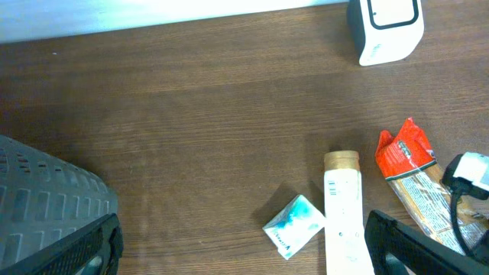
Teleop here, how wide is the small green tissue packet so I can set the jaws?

around 0.072 m

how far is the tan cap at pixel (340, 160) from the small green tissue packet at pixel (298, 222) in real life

around 0.106 m

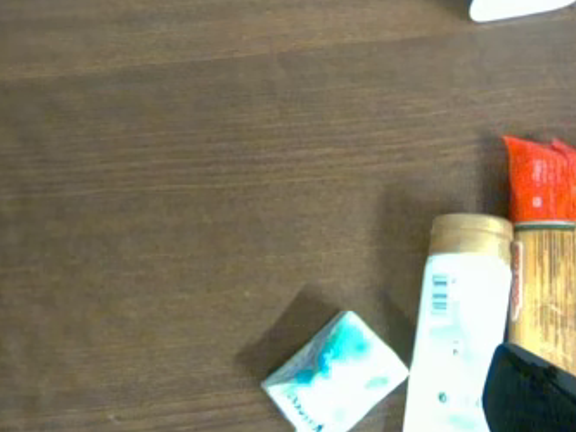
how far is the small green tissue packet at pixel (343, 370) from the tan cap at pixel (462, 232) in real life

around 0.113 m

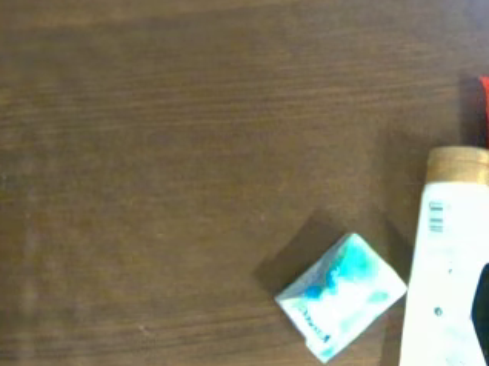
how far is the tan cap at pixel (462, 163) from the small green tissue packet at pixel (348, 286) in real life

around 0.115 m

